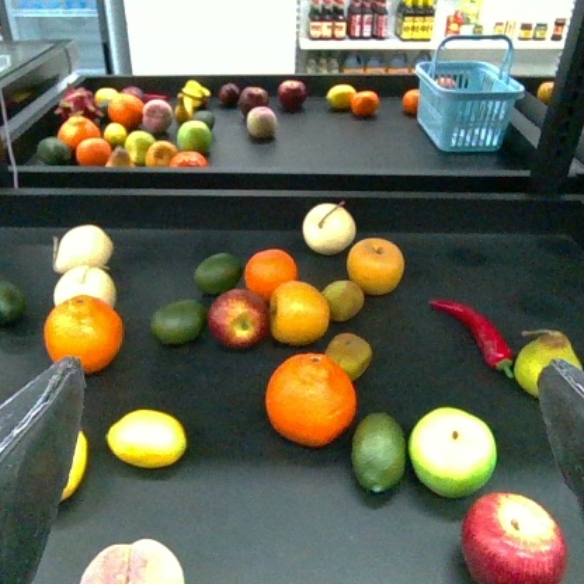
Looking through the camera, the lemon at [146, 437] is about 0.574 m away.
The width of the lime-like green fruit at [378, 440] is 0.053 m.
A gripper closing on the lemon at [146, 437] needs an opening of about 0.083 m.
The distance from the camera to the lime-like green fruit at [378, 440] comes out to 0.558 m.
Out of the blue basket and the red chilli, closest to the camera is the red chilli.
